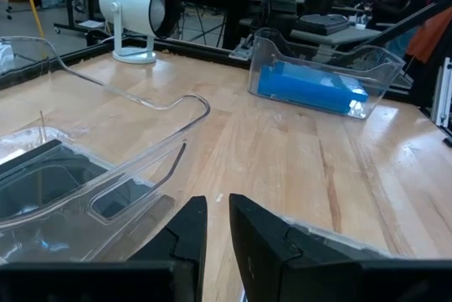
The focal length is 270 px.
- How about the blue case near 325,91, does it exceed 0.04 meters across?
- yes
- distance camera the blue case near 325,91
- roughly 0.51 meters
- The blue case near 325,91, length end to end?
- roughly 0.20 meters
